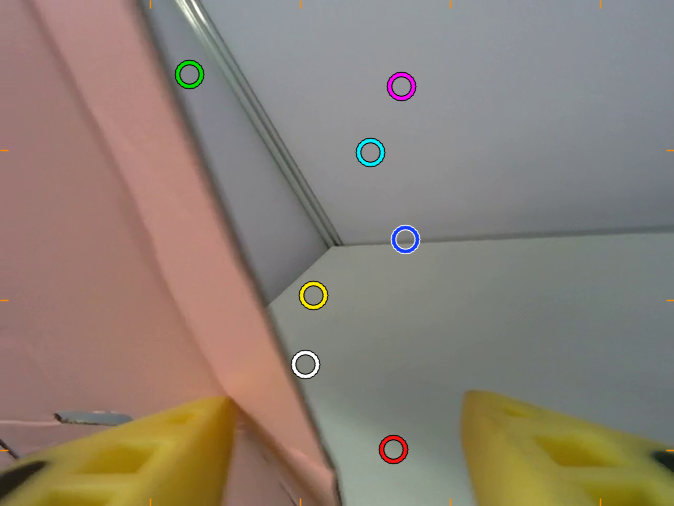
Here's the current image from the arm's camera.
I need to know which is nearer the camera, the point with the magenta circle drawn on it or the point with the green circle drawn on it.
The point with the magenta circle drawn on it

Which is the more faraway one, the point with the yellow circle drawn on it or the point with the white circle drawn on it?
The point with the yellow circle drawn on it

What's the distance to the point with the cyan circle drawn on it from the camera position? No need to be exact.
708 mm

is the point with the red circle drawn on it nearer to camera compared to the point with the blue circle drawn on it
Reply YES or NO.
YES

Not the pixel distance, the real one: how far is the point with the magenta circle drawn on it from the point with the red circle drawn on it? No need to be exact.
468 mm

